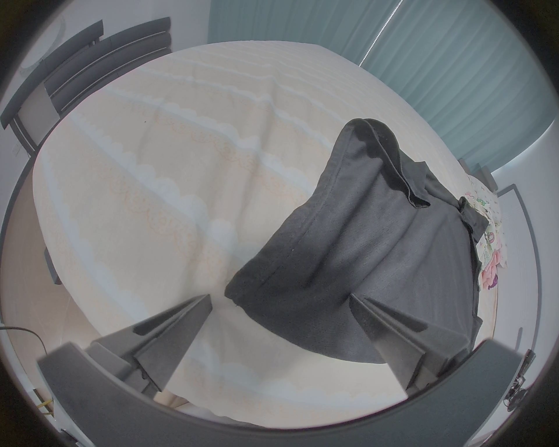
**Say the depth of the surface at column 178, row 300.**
around 7.5 centimetres

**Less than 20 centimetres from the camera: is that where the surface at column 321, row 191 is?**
yes

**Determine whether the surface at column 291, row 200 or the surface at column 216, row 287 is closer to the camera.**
the surface at column 216, row 287

